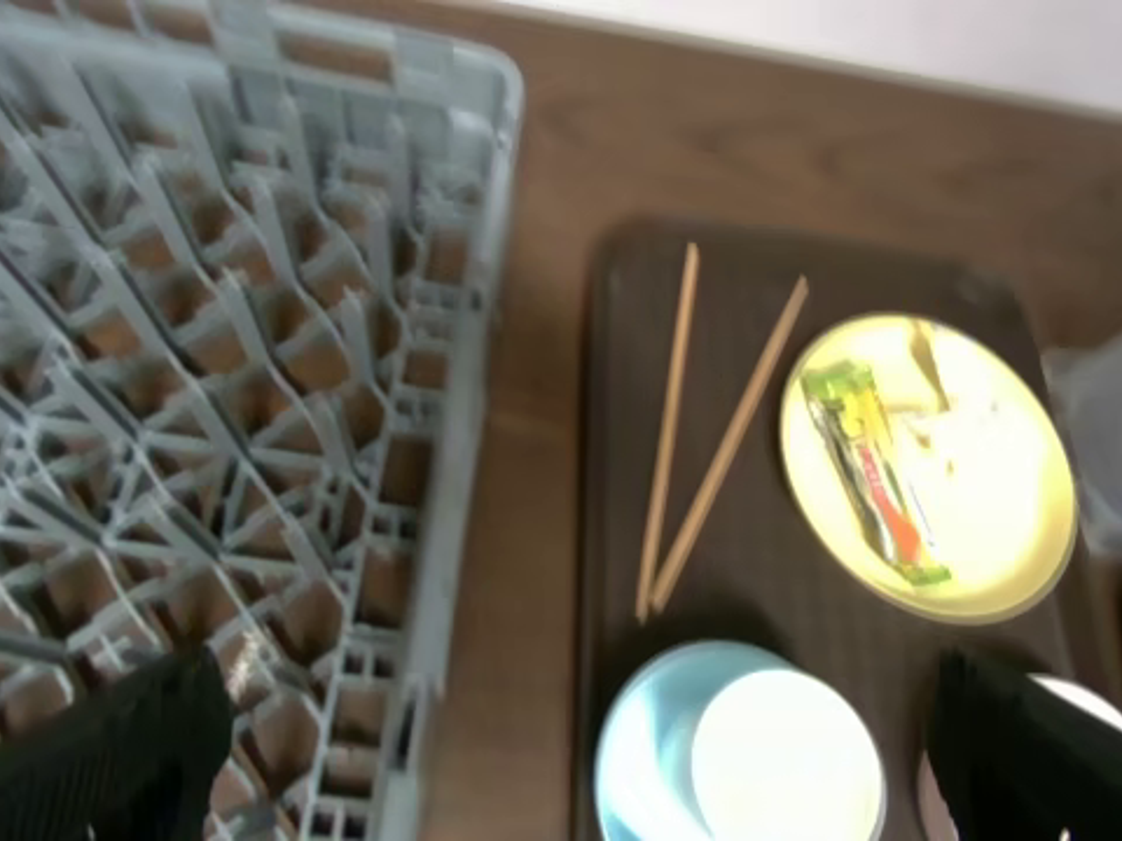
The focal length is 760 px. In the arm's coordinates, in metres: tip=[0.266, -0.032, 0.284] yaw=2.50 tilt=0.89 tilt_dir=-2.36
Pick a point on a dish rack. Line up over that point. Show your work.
Dish rack: at (162, 197)
Spot straight below the gripper: (451, 742)
Offset right in the image ≈ -0.176 m
Offset up in the image ≈ 0.266 m
Image right, in the arm's axes = (cos(yaw), sin(yaw)) = (cos(2.50), sin(2.50)) = (-0.801, 0.598)
Image up, in the arm's axes = (-sin(yaw), cos(yaw)) = (-0.598, -0.801)
Move = offset right × image right + offset up × image up = -0.176 × (-0.801, 0.598) + 0.266 × (-0.598, -0.801) = (-0.018, -0.318) m
Target = tip + move = (0.266, -0.032) + (-0.018, -0.318) = (0.248, -0.350) m
Length of the move = √((-0.018)² + (-0.318)²) = 0.319 m
Lined up before moving (within 0.02 m)? 0.319 ≥ 0.02, so no
